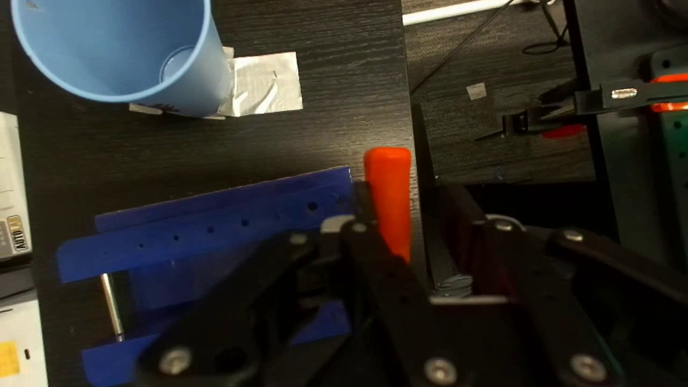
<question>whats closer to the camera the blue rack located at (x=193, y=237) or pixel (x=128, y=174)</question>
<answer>the blue rack located at (x=193, y=237)</answer>
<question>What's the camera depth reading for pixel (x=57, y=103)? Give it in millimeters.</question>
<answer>311 mm</answer>
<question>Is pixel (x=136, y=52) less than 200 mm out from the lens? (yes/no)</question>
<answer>no</answer>
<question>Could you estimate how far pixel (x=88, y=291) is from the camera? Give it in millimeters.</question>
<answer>304 mm</answer>
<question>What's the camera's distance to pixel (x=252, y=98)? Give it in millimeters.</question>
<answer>317 mm</answer>
